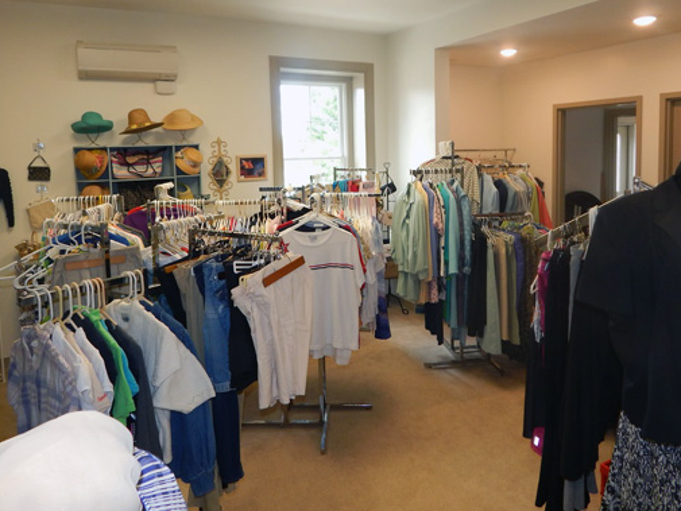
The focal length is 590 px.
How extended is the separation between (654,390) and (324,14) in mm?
4750

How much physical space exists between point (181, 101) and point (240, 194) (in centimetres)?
102

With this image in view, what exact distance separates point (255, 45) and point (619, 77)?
3.60 m

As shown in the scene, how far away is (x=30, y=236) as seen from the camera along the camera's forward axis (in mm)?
4954

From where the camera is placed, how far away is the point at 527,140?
690cm

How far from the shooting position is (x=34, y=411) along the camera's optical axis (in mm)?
1726

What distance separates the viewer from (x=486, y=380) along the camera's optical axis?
4.22 m

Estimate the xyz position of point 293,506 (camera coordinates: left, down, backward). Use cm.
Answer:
(22, 118, -279)

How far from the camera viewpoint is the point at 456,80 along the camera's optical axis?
6.90 m

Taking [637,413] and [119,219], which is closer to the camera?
[637,413]

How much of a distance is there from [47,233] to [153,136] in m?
2.17

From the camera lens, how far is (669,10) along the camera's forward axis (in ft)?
14.6

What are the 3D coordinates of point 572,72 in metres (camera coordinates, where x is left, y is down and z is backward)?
(-2.47, -1.95, -6.25)

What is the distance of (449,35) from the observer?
547 cm

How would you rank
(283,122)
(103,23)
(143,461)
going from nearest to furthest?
(143,461) → (103,23) → (283,122)

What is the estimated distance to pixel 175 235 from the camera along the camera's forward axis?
3.14m

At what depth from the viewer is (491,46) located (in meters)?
5.69

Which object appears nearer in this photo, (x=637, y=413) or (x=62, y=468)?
(x=62, y=468)

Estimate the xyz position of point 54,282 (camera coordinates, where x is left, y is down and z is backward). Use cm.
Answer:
(114, 11, -240)

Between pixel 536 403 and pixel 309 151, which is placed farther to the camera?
pixel 309 151

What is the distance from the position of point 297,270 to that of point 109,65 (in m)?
3.44

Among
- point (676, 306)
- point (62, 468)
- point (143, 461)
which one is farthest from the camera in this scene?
point (676, 306)

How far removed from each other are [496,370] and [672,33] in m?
3.52
